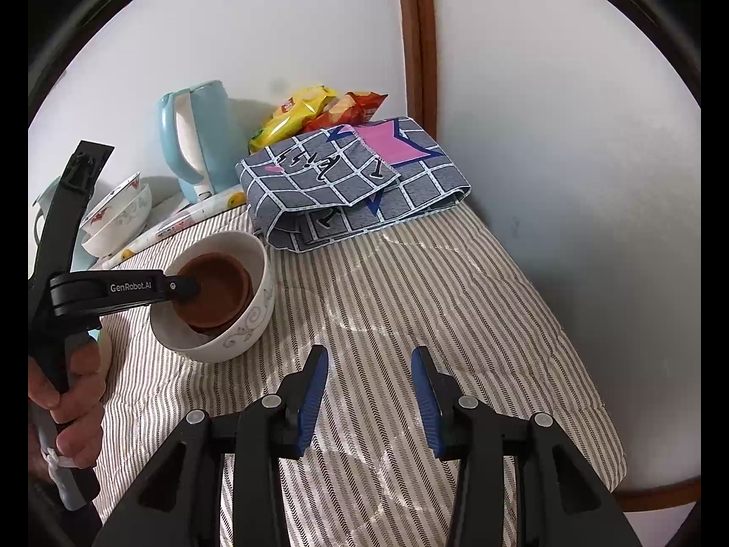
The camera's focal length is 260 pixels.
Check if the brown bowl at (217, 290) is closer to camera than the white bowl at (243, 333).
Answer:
No.
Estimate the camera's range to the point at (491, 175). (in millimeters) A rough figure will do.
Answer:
Roughly 390 millimetres.
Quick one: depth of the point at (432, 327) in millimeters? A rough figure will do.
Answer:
Roughly 210 millimetres from the viewpoint.
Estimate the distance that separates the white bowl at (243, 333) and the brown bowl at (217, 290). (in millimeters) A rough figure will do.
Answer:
I get 57 millimetres.
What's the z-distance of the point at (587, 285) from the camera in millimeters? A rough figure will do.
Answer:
Roughly 254 millimetres from the viewpoint.
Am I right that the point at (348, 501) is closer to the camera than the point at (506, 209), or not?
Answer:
Yes.
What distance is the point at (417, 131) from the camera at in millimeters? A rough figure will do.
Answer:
319 millimetres.
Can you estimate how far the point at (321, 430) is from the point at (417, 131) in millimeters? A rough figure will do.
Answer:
They're about 375 millimetres apart.
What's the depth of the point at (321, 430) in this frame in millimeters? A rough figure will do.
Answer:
Around 164 millimetres.
